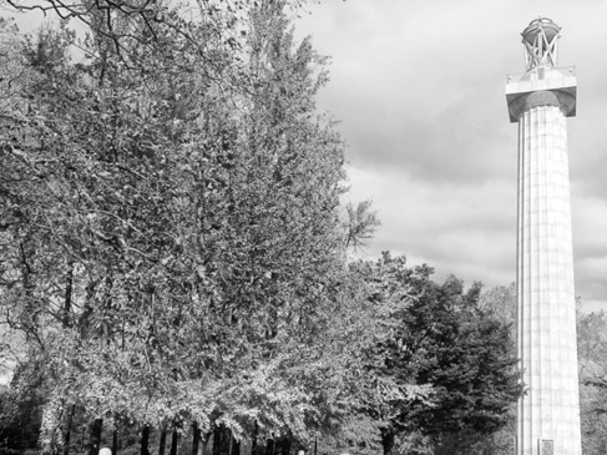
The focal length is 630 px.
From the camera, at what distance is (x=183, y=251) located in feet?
20.1

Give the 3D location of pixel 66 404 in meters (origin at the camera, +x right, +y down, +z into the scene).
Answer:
(-4.81, 3.59, 12.66)

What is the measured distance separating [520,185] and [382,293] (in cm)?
3161

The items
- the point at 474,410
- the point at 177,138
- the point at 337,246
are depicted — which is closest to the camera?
the point at 177,138

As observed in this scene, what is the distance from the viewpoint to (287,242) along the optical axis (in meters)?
17.6

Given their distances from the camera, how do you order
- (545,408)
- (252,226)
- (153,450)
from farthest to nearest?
(153,450) → (545,408) → (252,226)

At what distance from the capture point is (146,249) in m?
6.13

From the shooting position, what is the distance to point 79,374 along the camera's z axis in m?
12.3

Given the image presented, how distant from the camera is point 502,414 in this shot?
4095cm

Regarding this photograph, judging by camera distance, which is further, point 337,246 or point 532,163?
point 532,163

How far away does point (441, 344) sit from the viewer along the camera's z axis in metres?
36.5

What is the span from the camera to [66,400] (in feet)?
40.8

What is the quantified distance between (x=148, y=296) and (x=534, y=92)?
5389 cm

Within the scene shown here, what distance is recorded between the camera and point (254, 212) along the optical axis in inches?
664

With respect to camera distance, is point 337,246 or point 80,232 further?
point 337,246

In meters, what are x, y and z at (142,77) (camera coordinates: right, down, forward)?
(-1.73, -1.60, 6.83)

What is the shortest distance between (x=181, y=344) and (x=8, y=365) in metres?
11.6

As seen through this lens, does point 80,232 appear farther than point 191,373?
No

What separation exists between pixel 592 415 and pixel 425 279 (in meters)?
29.8

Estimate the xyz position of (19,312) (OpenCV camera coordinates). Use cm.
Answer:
(-457, 137, 1008)

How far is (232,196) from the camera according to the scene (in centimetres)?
1508

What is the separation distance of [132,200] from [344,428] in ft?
62.5

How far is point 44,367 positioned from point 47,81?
5589 mm
